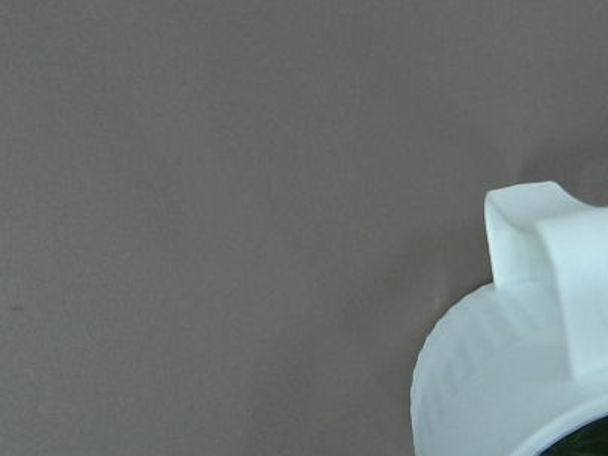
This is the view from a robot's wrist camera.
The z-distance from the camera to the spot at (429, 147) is 203 mm.
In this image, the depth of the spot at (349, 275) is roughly 211 mm.
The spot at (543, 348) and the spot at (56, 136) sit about 148 mm from each other.
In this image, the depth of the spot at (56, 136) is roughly 211 mm.
